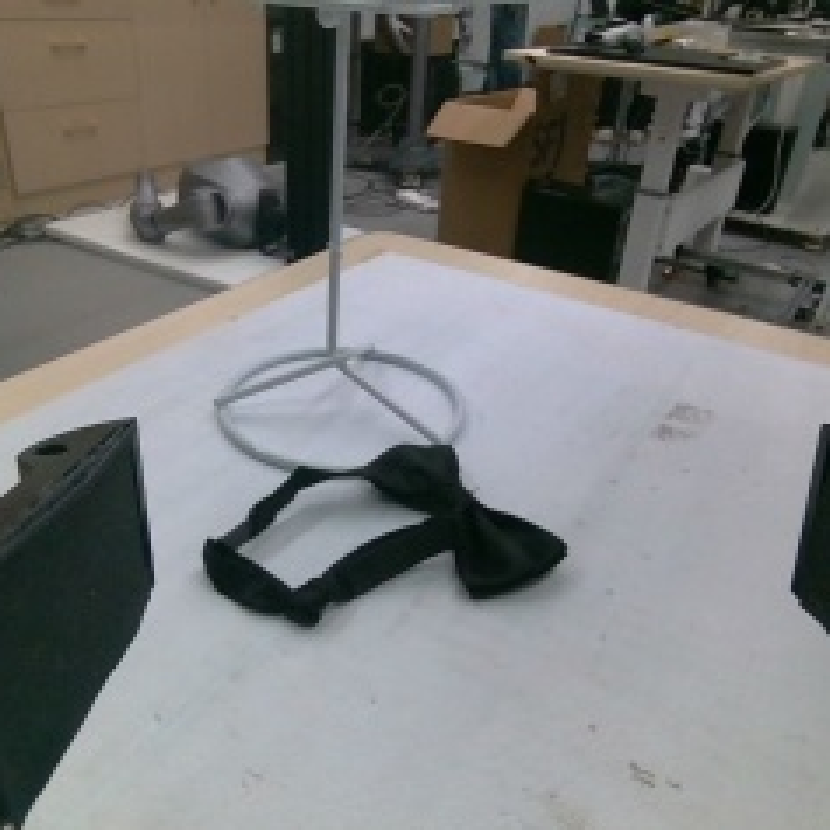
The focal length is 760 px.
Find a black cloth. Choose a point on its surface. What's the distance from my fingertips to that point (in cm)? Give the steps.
Where the fingertips would meet: pixel (460, 470), depth ~ 11.4 cm
Black cloth: pixel (506, 551), depth ~ 31.3 cm
Ahead = object depth - fingertip depth = 31.3 - 11.4 = 19.9 cm
Right of the fingertips ~ 3.6 cm
Down from the fingertips ~ 4.7 cm
Distance = sqrt(ahead**2 + right**2 + down**2) = sqrt(19.9**2 + 3.6**2 + 4.7**2) = 20.8 cm
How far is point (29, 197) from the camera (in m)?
2.622
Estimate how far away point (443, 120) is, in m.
2.181
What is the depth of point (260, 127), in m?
3.338
